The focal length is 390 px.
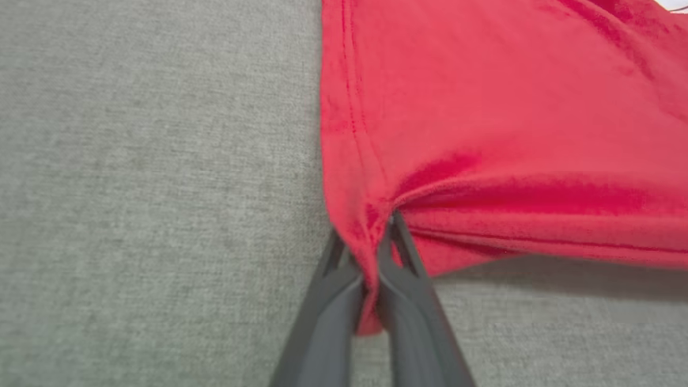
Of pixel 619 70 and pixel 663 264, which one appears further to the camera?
pixel 619 70

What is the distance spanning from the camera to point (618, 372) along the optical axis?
0.385 ft

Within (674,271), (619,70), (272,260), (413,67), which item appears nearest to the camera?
(272,260)

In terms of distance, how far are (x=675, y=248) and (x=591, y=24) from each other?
0.191 m

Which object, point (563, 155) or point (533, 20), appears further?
point (533, 20)

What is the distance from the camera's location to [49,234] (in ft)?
0.392

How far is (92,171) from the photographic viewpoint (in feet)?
0.438

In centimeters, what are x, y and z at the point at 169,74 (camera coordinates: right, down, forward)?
(-7.2, -4.9, 16.6)

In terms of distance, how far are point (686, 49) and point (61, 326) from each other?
1.198ft

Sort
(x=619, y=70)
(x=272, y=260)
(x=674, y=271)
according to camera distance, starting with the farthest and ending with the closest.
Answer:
(x=619, y=70) → (x=674, y=271) → (x=272, y=260)

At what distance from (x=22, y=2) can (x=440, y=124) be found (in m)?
0.202

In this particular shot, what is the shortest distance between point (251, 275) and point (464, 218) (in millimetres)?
71

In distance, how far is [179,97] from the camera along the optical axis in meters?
0.159

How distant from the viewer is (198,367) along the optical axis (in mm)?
104

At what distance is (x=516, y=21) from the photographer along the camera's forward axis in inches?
9.50

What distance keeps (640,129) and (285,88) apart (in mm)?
177

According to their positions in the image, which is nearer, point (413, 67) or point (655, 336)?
point (655, 336)

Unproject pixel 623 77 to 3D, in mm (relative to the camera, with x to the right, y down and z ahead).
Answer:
(167, -70, 216)

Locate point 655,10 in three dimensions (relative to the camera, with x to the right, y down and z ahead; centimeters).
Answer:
(23.0, -13.6, 26.2)

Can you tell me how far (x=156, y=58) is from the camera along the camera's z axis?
17.2 centimetres

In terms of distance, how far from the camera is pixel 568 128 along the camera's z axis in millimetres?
176

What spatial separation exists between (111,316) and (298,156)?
0.076 metres

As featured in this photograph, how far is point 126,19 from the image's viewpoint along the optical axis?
18.8 cm
